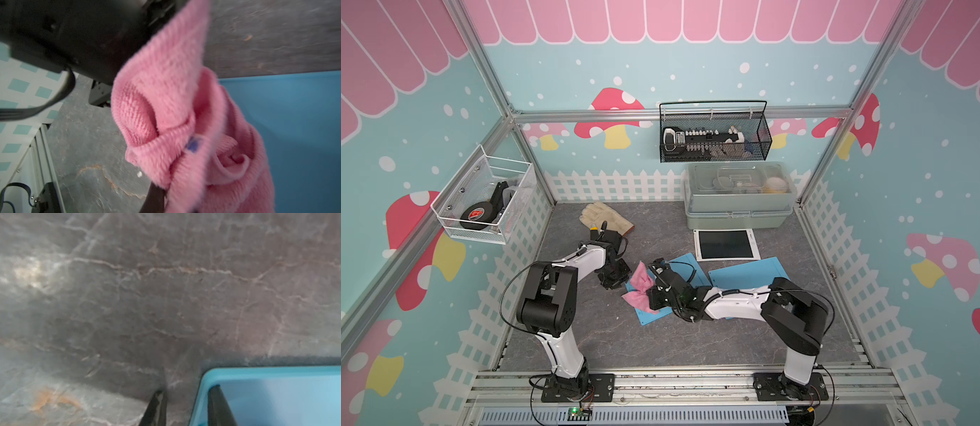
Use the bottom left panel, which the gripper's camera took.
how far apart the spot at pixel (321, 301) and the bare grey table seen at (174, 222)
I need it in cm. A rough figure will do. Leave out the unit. 7
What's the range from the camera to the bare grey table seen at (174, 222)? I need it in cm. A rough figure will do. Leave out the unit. 6
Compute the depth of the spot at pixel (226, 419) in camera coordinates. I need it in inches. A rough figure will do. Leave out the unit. 3
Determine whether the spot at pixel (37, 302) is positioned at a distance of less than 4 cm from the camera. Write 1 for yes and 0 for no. 0
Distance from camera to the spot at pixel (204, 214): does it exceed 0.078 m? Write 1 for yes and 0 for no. 0
